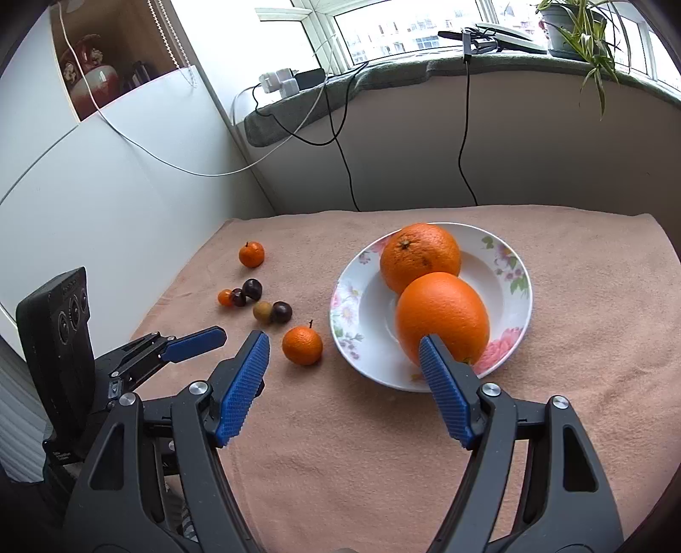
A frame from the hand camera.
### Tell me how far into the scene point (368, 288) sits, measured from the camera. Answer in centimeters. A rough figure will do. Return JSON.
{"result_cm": 26}

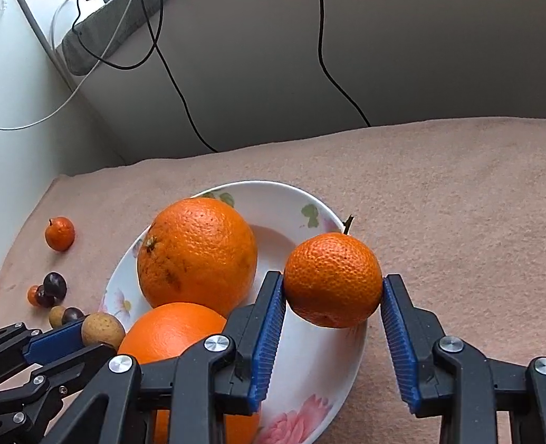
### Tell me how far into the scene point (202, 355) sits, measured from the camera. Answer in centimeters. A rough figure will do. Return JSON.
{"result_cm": 8}

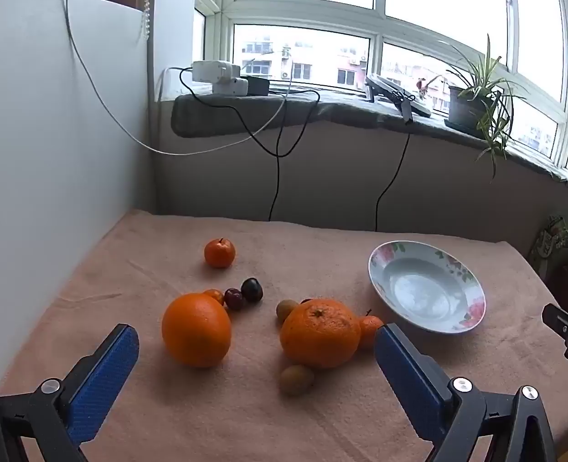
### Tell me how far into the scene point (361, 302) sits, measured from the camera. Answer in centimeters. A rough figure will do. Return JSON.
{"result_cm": 33}

